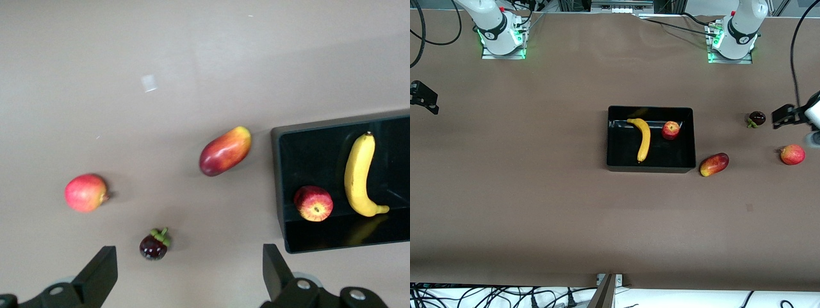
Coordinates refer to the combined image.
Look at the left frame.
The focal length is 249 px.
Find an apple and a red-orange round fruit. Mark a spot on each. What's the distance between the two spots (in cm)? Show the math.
Apple: pixel (313, 203), depth ≈ 48.8 cm
Red-orange round fruit: pixel (85, 192), depth ≈ 49.6 cm
Gap across the image ≈ 45.5 cm
Depth gap = 49.6 - 48.8 = 0.8 cm
Distance = √(gap across the image² + depth gap²) = √(45.5² + 0.8²) = 45.5 cm
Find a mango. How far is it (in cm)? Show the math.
Position in the image: (224, 150)
Edge pixels: (200, 167), (251, 135)
Size in pixels = √((251 - 200)² + (167 - 135)²) = 60 px
Physical size ≈ 11.7 cm
Depth = focal length × physical size / size in pixels = 249 × 11.7 / 60 = 48.6 cm
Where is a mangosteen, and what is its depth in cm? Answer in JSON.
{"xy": [153, 244], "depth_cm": 54.2}
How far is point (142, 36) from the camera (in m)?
0.471
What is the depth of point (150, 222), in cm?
58.1
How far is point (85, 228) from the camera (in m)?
0.594
